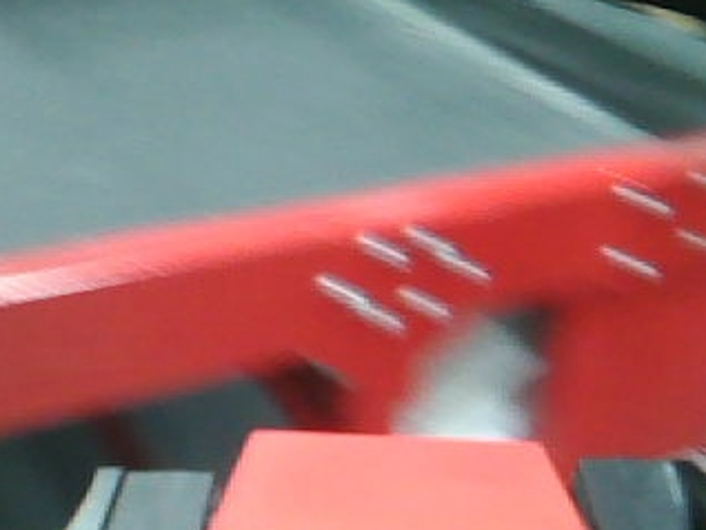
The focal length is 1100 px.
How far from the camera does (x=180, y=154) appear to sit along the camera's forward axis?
32.46 inches

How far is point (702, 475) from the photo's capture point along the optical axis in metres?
0.103

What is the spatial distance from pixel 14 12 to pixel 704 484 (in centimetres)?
103.7

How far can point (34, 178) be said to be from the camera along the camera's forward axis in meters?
0.775

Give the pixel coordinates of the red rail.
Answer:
(229, 311)

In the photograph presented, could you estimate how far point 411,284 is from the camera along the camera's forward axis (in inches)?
30.55

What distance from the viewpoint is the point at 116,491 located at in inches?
4.03

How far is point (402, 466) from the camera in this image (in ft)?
0.350

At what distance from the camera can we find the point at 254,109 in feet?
2.967

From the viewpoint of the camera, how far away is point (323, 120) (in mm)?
902

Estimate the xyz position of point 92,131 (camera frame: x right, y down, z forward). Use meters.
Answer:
(-0.198, -0.102, 0.839)

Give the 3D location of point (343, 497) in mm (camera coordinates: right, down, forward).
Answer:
(-1, 21, 99)
